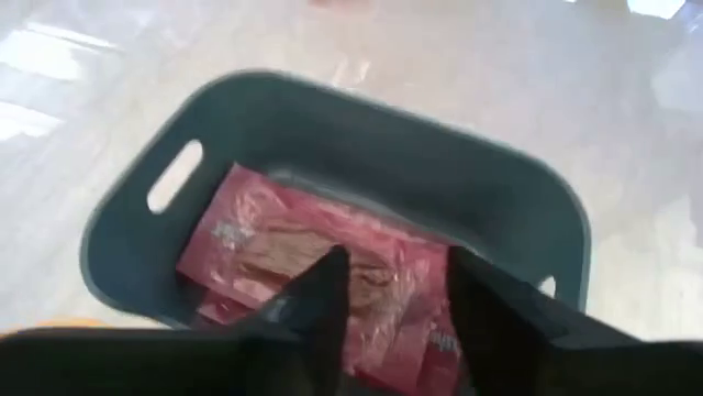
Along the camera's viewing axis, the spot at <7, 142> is 210 millimetres out.
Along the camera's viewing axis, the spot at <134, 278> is 122 millimetres out.
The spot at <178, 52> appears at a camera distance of 248 millimetres.
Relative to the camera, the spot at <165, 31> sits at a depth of 258 millimetres.
